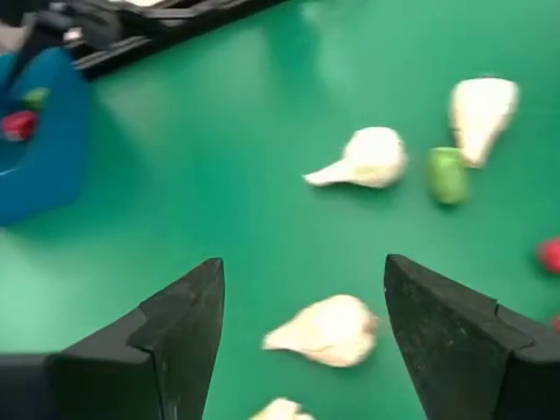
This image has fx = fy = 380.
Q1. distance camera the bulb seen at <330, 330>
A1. Depth: 21.5 cm.

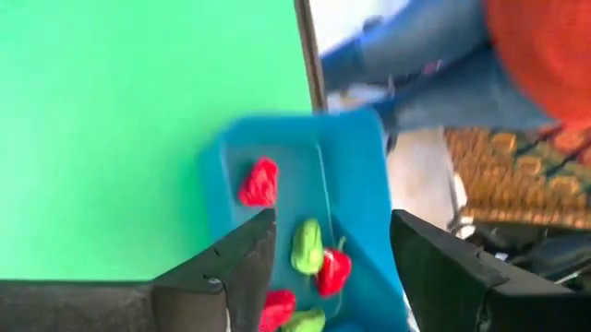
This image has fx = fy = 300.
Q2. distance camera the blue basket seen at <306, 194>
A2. Depth: 25.9 cm.

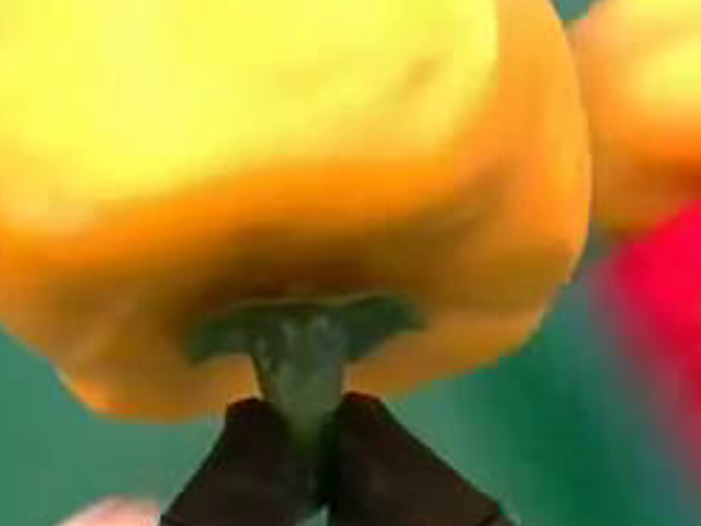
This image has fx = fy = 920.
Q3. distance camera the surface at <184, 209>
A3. Depth: 8.0 cm.

